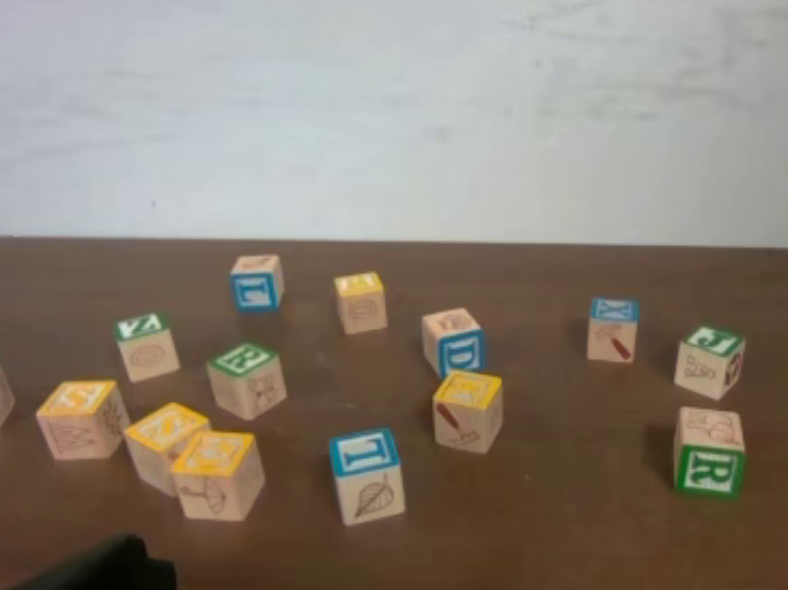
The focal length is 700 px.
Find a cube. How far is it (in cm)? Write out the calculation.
Location: (364, 461)
Opposite edges: (360, 434), (375, 517)
Span in the image = sqrt((375 - 360)**2 + (517 - 434)**2) = 84 px
True span ~ 4.0 cm
Depth = focal length * true span / span in the image = 700 * 4.0 / 84 = 33.3 cm
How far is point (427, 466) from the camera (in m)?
0.370
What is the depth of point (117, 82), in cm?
58.2
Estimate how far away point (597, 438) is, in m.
0.388
